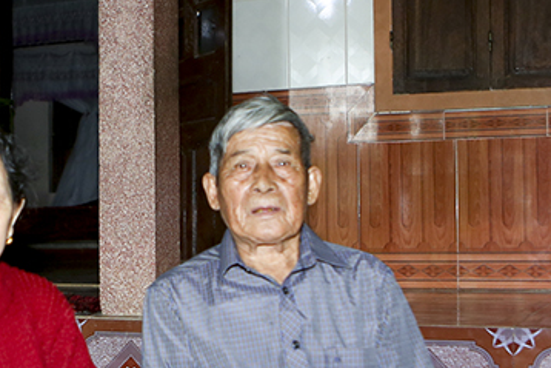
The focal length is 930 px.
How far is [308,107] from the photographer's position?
5.61 m

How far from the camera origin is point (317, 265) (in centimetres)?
187

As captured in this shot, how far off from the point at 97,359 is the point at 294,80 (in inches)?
105

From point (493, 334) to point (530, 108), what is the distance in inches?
101

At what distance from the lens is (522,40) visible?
5416 millimetres

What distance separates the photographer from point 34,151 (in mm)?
9242

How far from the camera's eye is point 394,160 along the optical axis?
5.53 meters

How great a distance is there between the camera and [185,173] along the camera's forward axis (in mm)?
4680

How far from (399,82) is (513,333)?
2666 millimetres

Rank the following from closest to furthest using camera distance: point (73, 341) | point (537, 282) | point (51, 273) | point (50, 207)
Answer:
point (73, 341), point (537, 282), point (51, 273), point (50, 207)

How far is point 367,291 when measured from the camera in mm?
1840

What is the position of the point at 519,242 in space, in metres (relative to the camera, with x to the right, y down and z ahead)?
(1.34, 0.33, 5.41)

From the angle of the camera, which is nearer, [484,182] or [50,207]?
[484,182]

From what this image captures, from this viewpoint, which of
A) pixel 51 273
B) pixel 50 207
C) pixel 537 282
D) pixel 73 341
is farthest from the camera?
pixel 50 207

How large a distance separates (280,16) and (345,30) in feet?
1.27

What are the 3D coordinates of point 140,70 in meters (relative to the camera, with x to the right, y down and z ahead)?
(-0.54, -0.46, 3.76)

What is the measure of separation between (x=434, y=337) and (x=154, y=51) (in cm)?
157

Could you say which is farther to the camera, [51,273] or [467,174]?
[51,273]

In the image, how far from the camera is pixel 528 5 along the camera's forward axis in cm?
542

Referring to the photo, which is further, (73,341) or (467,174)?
(467,174)

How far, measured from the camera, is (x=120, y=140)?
377 centimetres

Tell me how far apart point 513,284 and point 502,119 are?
91cm

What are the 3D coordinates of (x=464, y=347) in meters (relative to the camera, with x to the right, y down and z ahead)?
(0.61, 0.53, 3.10)
